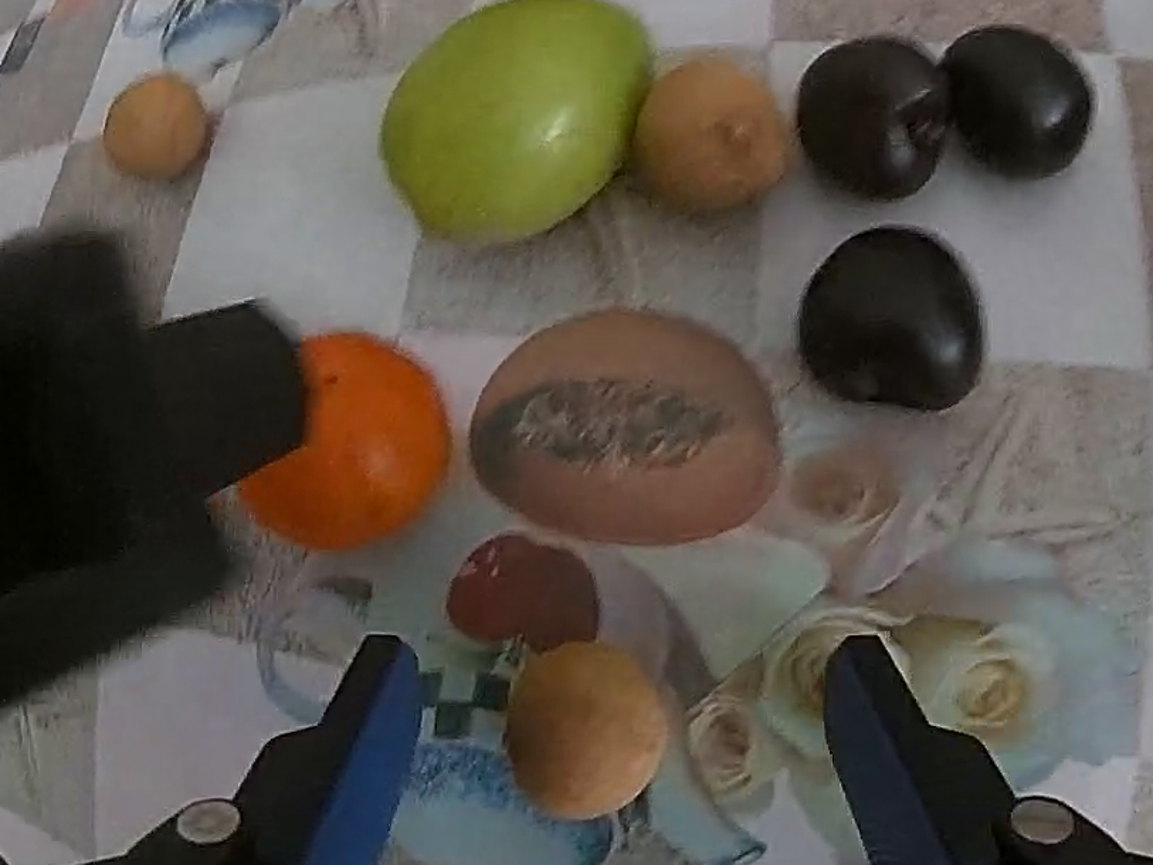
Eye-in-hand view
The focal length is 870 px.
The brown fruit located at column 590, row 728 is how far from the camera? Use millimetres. 114 mm
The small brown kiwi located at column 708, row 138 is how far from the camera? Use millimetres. 128 mm
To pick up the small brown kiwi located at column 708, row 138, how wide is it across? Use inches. 1.0 in
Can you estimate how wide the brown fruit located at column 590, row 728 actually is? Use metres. 0.024 m
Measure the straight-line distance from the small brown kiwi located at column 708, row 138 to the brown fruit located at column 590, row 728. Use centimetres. 8.9 cm
